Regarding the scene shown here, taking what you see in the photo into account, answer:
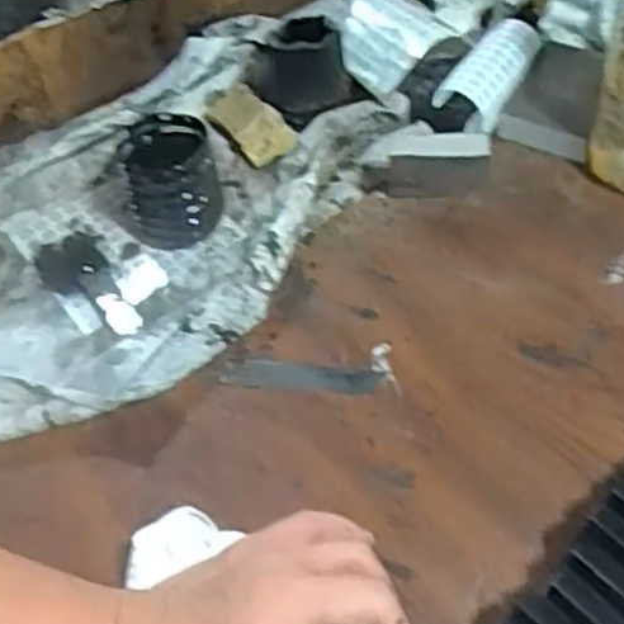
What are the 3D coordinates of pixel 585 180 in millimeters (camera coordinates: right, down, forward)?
(189, -91, 605)

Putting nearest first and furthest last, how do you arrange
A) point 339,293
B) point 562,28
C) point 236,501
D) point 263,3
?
point 236,501 < point 339,293 < point 562,28 < point 263,3

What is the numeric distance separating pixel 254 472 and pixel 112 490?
0.255 feet

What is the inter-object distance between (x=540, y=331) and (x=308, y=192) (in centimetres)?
18.4

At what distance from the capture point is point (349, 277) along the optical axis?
580mm

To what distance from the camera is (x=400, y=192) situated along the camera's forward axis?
2.025ft

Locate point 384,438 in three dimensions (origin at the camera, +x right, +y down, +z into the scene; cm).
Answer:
(4.1, 6.9, 50.7)

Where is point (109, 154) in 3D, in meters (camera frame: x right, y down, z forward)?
(-0.152, -0.120, 0.677)

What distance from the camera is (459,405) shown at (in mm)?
513

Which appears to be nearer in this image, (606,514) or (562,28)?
(606,514)

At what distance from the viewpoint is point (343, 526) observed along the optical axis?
17.65 inches

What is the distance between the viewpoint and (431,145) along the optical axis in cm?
59.6

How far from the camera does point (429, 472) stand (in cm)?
49.4

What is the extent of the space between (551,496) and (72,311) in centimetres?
32.9

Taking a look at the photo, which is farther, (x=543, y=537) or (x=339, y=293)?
(x=339, y=293)

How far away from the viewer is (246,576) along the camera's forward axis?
0.415 meters

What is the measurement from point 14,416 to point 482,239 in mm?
306

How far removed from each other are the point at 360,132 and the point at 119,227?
0.190 meters

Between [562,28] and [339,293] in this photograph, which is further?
[562,28]

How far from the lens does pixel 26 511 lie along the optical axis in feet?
1.655

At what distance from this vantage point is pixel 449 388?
51.8 centimetres

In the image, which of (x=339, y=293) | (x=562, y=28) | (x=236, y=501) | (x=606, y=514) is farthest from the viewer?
(x=562, y=28)

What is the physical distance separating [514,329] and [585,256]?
0.245ft
